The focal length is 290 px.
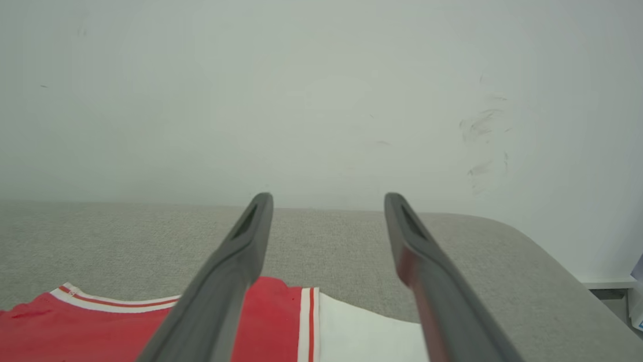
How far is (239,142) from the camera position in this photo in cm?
56.4

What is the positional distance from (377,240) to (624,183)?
2.194ft

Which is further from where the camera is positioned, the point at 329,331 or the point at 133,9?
the point at 133,9

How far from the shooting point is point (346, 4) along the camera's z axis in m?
0.473

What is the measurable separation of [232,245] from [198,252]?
274 mm

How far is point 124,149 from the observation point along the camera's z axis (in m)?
0.568

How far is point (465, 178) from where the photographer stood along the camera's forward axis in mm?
595

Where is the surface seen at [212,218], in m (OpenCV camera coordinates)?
(-0.156, 0.054, 0.403)

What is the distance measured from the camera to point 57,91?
0.524 m

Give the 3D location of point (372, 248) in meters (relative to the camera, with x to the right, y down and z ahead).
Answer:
(0.063, 0.083, 0.345)

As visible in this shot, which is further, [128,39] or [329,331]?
[128,39]

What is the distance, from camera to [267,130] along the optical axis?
0.555 metres

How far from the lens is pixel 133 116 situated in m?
0.543

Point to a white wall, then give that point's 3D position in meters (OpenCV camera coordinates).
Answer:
(304,66), at (-0.030, -0.205, 0.511)

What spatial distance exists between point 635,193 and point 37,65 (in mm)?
1289

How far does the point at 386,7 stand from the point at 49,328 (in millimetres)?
586

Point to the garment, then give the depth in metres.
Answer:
[44,338], 0.204 metres

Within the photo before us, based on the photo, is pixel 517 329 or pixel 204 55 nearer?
pixel 517 329

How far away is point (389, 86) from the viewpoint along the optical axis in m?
0.524
